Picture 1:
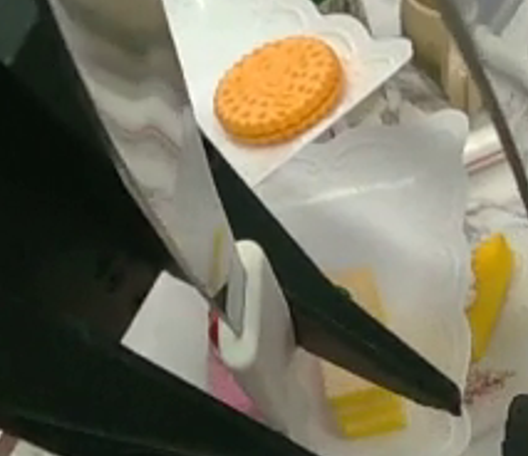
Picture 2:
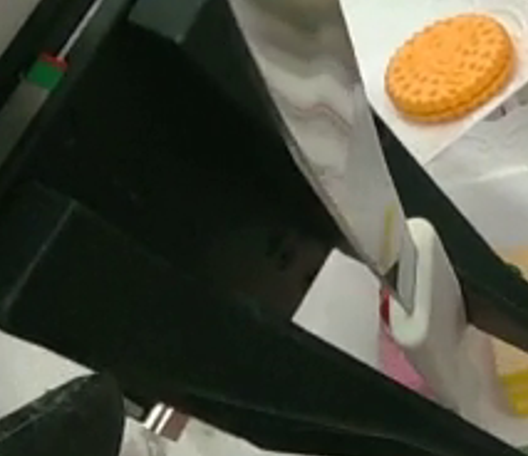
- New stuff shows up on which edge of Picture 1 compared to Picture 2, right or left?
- right
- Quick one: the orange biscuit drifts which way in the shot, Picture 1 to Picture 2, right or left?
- right
